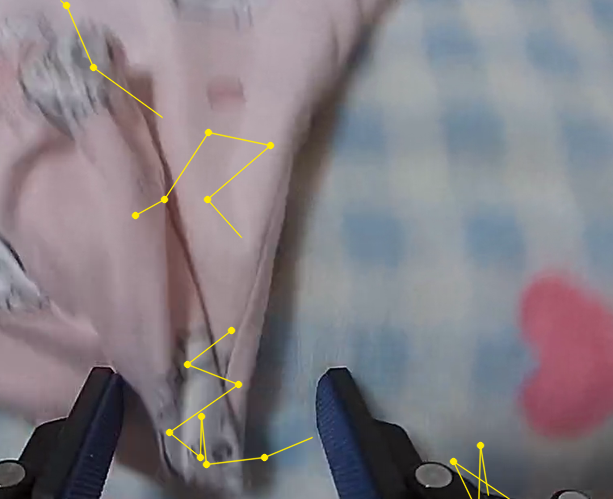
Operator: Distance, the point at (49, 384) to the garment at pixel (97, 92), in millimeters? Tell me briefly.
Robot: Looks like 82 mm.
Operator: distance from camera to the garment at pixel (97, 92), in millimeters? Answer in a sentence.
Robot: I'd estimate 123 mm.
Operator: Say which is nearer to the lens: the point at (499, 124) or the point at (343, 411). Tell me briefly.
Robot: The point at (343, 411).
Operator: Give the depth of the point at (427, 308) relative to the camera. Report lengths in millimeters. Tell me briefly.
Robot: Around 120 mm.
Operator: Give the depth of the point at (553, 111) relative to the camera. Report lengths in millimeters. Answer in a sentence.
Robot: It's 128 mm away.
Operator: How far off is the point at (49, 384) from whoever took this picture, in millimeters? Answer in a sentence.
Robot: It's roughly 119 mm from the lens.
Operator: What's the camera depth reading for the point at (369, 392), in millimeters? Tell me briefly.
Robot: About 117 mm.
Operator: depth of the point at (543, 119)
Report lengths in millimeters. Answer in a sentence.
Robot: Its depth is about 128 mm.
